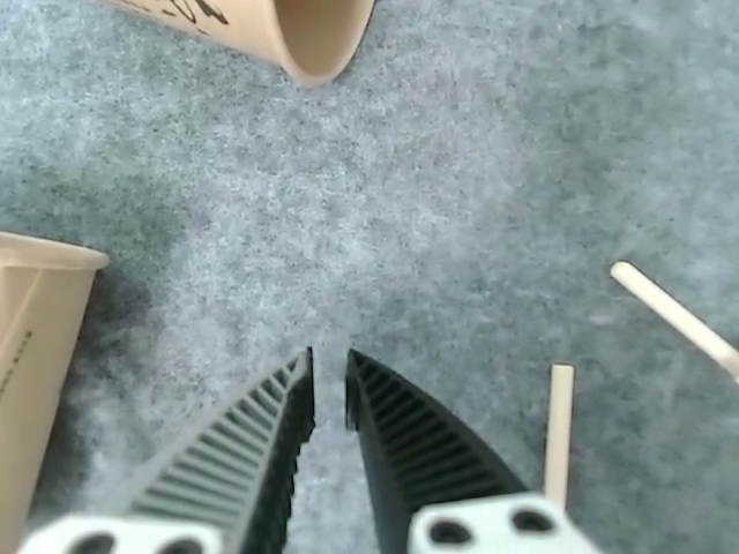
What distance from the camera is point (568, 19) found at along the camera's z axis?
15.9 centimetres

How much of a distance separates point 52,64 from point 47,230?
5.6 cm

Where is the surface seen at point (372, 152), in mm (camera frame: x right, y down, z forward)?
(1, -38, 159)

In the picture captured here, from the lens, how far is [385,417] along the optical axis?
105 mm

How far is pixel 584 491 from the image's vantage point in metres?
0.144

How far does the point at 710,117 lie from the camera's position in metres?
0.153

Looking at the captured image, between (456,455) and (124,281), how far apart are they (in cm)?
11.7

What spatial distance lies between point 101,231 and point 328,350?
8.0 cm

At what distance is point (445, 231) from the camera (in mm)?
155

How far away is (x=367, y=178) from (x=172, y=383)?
8.5 cm

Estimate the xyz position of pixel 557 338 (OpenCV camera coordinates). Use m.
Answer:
(0.054, 0.017, 0.149)

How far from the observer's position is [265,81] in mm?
164

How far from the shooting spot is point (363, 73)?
0.531ft

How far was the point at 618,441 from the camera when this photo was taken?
14.5 centimetres

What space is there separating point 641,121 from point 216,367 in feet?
0.476

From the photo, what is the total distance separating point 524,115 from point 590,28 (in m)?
0.034

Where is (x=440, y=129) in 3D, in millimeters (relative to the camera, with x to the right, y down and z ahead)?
(22, -45, 158)

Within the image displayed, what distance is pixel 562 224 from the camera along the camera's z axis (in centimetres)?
15.2
